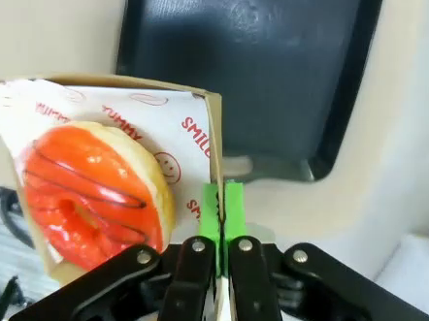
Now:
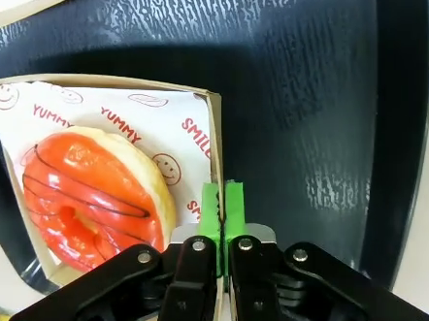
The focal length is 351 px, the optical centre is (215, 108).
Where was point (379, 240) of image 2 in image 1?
[332, 130]
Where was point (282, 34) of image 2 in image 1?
[316, 25]
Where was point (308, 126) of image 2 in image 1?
[314, 65]
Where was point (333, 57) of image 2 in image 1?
[331, 39]
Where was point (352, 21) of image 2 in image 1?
[342, 28]
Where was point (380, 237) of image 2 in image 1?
[333, 127]
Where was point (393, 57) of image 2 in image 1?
[354, 45]
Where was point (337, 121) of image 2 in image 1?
[326, 66]
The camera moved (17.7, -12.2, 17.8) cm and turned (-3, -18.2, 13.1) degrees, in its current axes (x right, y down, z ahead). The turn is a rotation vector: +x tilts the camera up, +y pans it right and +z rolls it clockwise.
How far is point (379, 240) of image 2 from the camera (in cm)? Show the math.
Match in image 1: (332, 130)
Lens distortion: too large to triangulate
Depth ~ 18.4 cm
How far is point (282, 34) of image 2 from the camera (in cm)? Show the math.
Match in image 1: (316, 25)
Lens distortion: too large to triangulate
Depth ~ 15.9 cm
